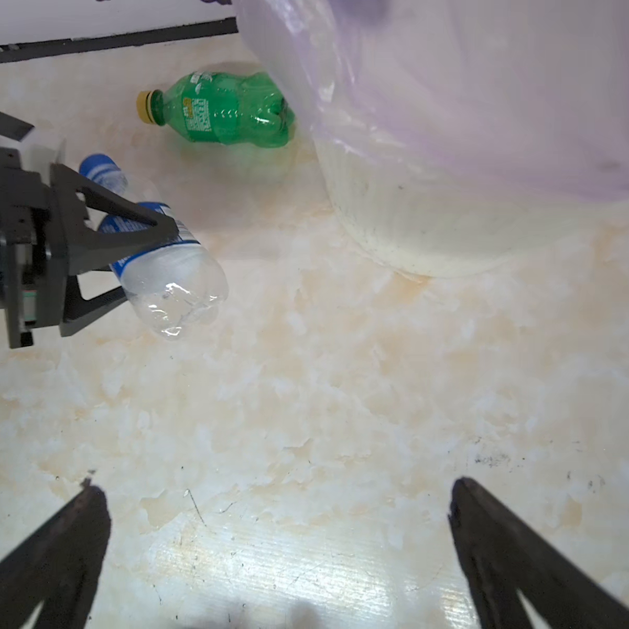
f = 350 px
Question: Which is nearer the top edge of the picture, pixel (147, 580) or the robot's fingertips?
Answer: the robot's fingertips

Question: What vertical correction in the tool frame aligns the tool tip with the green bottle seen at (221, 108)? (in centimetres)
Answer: 8.8 up

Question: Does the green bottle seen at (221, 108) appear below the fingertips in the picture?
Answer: no

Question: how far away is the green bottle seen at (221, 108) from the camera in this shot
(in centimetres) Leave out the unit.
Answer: 33.1

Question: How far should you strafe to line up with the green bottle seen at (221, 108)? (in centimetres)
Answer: 4.9 to the left

